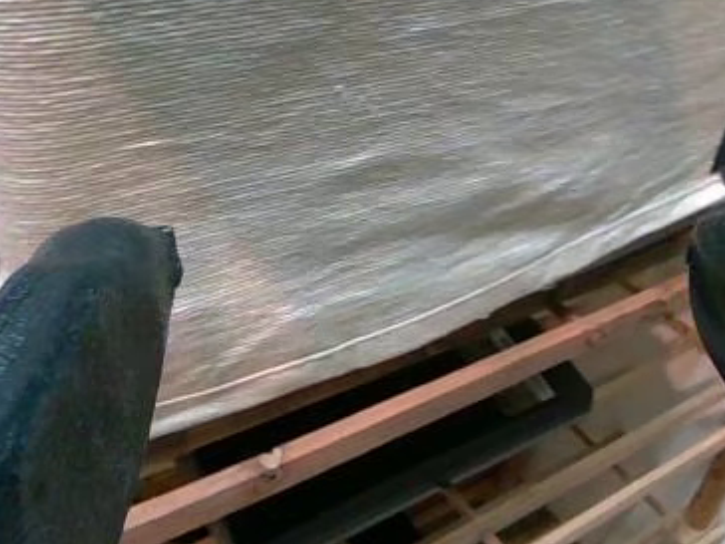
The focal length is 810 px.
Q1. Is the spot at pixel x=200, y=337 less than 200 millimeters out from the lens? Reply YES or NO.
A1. NO

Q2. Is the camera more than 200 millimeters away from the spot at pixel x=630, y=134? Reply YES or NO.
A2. YES

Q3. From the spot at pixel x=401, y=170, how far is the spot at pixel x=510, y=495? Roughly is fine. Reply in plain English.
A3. Somewhere around 324 millimeters.

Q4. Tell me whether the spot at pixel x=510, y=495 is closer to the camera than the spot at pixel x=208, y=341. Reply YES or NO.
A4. NO

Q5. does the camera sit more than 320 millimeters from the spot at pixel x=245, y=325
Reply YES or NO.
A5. NO

